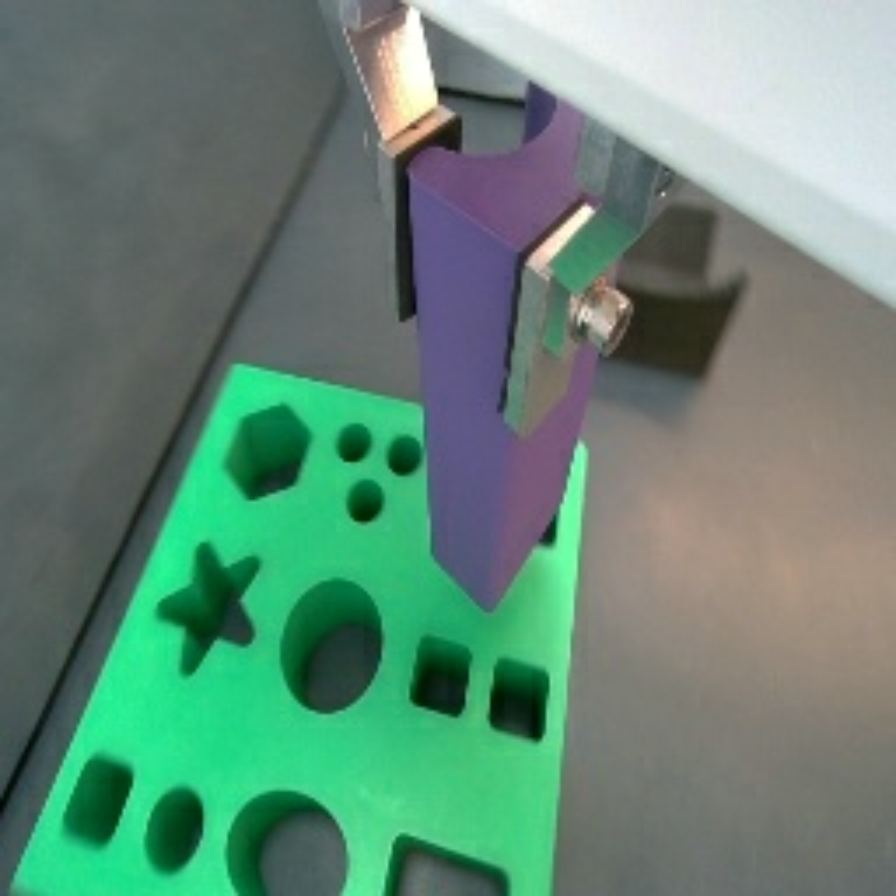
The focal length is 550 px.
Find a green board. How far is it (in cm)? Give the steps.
Location: (295, 526)
Edges: (120, 630), (567, 667)
Size in the image = sqrt((567 - 120)^2 + (667 - 630)^2) = 449 px
Actual size: about 23.2 cm
Depth = focal length * actual size / size in the image = 550 * 23.2 / 449 = 28.4 cm
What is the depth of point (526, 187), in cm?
13.0
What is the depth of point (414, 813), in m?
0.247
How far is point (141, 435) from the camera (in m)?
0.379
